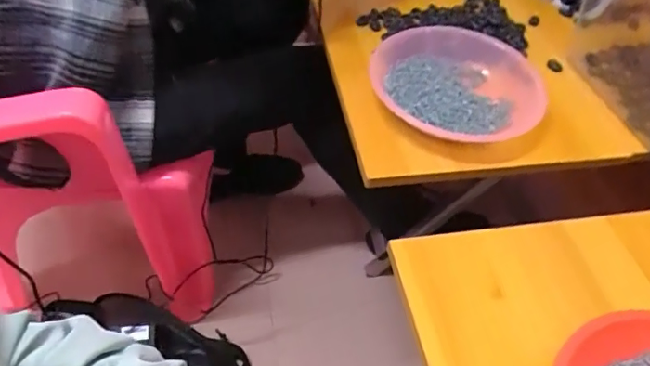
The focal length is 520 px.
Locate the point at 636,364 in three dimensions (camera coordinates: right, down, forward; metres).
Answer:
(0.238, 0.139, 0.399)

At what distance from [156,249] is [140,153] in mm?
177

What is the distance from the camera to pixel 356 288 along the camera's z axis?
3.344 ft

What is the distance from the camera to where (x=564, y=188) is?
84.3 centimetres

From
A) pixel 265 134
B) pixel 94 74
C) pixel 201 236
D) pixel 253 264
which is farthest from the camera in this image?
pixel 265 134

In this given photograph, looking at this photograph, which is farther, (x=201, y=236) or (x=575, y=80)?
(x=201, y=236)

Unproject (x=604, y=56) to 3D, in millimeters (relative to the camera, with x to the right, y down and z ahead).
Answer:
(363, -165, 674)

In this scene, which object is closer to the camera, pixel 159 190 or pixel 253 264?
pixel 159 190

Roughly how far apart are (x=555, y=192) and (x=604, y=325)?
0.49m

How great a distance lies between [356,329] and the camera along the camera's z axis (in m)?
0.99

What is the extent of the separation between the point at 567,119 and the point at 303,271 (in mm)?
590

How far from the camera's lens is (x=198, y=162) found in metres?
0.74

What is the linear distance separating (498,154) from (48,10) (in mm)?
511

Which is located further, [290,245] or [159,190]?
[290,245]

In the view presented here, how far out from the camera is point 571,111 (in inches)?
24.09

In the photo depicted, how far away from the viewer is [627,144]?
0.58 metres

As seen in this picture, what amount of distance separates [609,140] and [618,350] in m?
0.27

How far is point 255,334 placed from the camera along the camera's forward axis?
3.122 ft

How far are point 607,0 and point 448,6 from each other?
206 millimetres

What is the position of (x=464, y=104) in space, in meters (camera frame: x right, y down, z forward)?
(0.157, -0.088, 0.584)

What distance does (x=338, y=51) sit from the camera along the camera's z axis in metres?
0.64

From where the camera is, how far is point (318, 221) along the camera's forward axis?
3.849 ft

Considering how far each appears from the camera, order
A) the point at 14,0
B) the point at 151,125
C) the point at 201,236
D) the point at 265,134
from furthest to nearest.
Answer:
the point at 265,134 > the point at 201,236 > the point at 151,125 > the point at 14,0
